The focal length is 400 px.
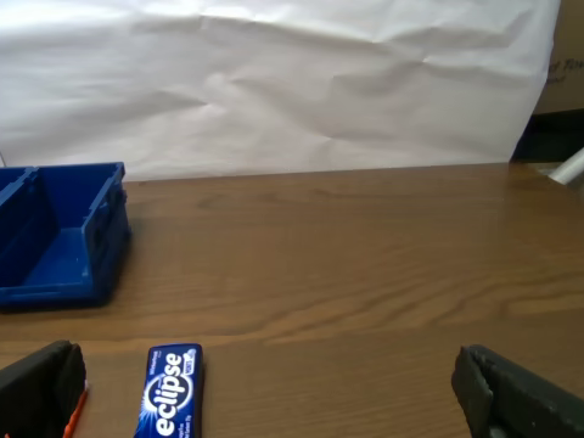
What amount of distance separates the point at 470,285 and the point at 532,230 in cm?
16.3

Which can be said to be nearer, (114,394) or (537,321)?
(114,394)

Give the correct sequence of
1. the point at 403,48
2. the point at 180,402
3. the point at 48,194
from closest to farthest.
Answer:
1. the point at 180,402
2. the point at 48,194
3. the point at 403,48

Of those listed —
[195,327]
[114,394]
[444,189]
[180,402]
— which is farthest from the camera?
[444,189]

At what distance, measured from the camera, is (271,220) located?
50.5 cm

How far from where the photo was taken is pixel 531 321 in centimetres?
35.9

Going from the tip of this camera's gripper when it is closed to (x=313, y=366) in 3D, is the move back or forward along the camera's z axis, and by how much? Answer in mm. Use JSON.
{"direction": "forward", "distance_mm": 208}

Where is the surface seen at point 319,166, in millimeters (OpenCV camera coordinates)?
(43, -85, 644)

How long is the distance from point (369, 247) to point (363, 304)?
10.1 cm

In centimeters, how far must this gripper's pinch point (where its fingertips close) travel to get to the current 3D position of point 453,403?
24.0

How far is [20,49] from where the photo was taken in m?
0.477

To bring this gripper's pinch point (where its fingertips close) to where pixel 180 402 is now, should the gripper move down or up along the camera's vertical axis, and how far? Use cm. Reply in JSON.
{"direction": "down", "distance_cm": 8.6}

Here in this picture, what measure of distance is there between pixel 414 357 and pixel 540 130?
27.24 inches

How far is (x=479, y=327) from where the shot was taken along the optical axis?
0.350 m

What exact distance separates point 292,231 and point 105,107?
309 mm

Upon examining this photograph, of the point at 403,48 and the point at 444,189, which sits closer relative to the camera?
the point at 403,48

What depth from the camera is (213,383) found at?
0.951ft

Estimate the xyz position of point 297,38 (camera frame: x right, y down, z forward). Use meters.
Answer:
(0.007, -0.243, 0.538)

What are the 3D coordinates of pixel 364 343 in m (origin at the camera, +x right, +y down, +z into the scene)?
(0.059, 0.103, 0.330)

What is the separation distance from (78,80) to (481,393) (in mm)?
572

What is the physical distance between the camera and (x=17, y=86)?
0.497m

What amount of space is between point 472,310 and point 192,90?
435 millimetres

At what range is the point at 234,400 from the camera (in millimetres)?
278

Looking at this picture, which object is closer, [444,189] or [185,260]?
[185,260]

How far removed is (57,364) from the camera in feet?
0.271

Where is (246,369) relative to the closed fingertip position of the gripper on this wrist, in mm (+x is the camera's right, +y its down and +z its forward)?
(-31, 84, 203)

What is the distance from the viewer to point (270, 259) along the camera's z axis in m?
0.430
